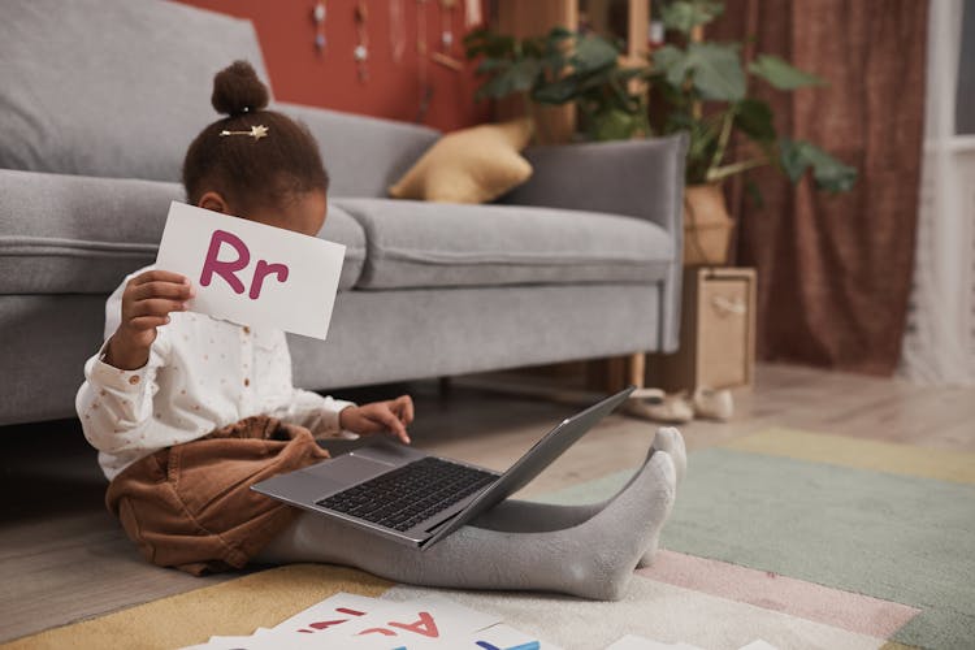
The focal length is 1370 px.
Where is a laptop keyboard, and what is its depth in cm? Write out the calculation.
Position in the image: (410, 493)
Edges: (319, 505), (494, 475)
Size in the image = √((494 − 319)² + (505 − 475)²) = 178 px
Actual size ≈ 18.6 cm
Distance from the camera = focal length × actual size ÷ size in the image = 1370 × 18.6 ÷ 178 = 143.2 cm
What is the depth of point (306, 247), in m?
1.344
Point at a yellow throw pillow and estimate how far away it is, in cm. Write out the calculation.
Position in the image: (469, 165)
Edges: (390, 194), (531, 138)
Size in the image = √((531 − 390)² + (194 − 138)²) = 152 px
Actual size ≈ 28.7 cm
Distance from the camera = focal length × actual size ÷ size in the image = 1370 × 28.7 ÷ 152 = 258.7 cm
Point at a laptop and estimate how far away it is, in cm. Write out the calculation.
Position in the image: (420, 482)
Edges: (251, 488), (631, 391)
Size in the image = √((631 − 251)² + (488 − 391)²) = 392 px
Actual size ≈ 40.1 cm
Distance from the camera = focal length × actual size ÷ size in the image = 1370 × 40.1 ÷ 392 = 140.1 cm
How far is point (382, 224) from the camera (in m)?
1.886
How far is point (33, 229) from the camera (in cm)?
149.5
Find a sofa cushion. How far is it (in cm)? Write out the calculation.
Position in the image: (503, 246)
Edges: (368, 241), (672, 251)
Size in the image = √((672 − 368)² + (251 − 241)²) = 304 px
Actual size ≈ 46.5 cm
Distance from the camera = focal length × actual size ÷ size in the image = 1370 × 46.5 ÷ 304 = 209.6 cm
